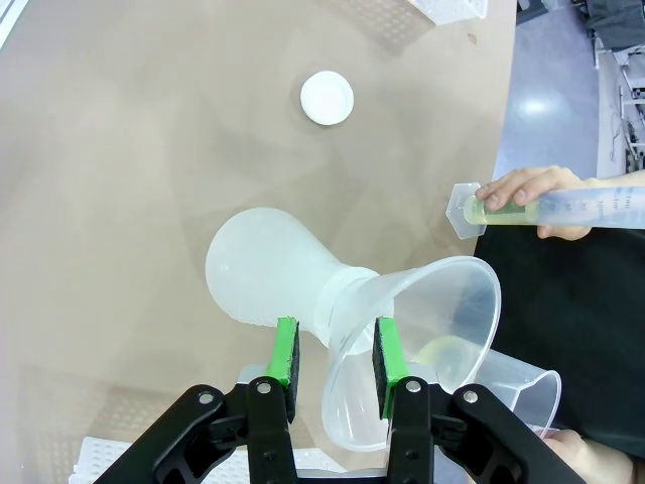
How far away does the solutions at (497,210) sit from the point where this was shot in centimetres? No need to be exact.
Approximately 37cm.
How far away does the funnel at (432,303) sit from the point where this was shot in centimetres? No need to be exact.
Approximately 18cm.
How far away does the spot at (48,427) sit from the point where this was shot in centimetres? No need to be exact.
Approximately 24cm.
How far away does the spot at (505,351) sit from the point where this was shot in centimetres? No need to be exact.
Approximately 44cm.
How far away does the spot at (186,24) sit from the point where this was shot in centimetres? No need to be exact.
Approximately 27cm.
